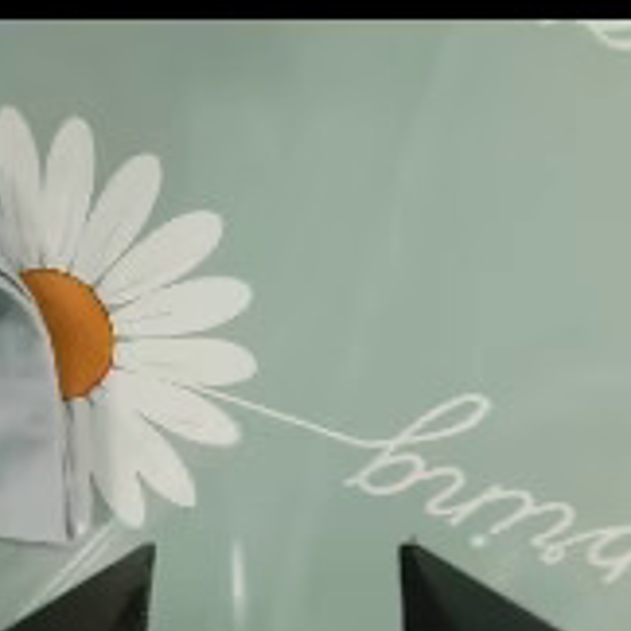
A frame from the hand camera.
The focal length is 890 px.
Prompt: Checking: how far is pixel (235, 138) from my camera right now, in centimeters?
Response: roughly 23.9 centimeters

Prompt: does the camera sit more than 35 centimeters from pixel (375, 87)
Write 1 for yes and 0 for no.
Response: 0

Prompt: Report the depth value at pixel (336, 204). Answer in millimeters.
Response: roughly 238 millimeters

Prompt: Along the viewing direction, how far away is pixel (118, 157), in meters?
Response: roughly 0.248 meters

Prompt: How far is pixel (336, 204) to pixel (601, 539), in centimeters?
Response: roughly 11.8 centimeters

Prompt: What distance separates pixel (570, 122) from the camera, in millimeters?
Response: roughly 222 millimeters

